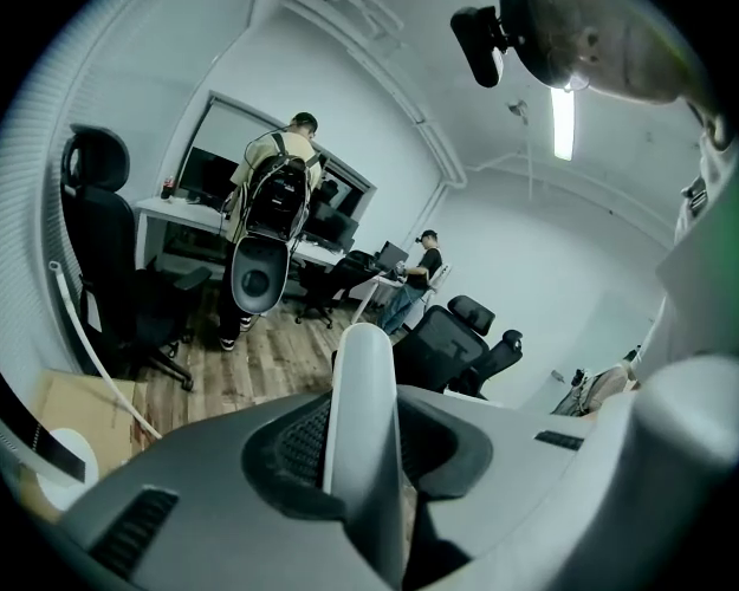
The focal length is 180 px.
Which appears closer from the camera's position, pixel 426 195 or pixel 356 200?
pixel 356 200

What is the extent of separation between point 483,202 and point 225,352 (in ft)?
13.07

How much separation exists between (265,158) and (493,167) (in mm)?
3516

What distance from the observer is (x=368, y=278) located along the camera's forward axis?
6.004ft

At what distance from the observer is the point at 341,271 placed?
1.59 metres

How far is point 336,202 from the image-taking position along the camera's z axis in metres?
2.31

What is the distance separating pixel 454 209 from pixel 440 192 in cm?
41.9

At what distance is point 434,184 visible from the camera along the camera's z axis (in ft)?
9.26

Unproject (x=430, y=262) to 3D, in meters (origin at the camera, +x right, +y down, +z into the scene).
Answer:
(0.670, -0.357, 1.881)

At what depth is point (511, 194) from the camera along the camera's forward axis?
2312mm

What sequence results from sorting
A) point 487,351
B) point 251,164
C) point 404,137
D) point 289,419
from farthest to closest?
point 404,137 → point 487,351 → point 251,164 → point 289,419

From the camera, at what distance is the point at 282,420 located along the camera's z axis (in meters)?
0.06

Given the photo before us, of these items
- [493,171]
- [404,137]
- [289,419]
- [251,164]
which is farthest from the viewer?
[493,171]

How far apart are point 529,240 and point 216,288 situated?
162.12 inches

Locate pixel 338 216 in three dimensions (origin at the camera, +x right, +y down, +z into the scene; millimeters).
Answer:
(-352, -908, 1951)

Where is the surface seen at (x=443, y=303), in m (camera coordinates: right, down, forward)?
(1.261, 0.127, 2.894)

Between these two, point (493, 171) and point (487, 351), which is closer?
point (487, 351)

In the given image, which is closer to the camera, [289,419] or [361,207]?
[289,419]

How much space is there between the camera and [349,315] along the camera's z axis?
106.90 inches

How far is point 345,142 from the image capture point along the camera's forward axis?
173.0 centimetres

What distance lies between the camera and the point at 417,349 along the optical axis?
117.8 cm

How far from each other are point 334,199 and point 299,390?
230.5cm

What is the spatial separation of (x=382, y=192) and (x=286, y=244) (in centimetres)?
197.4
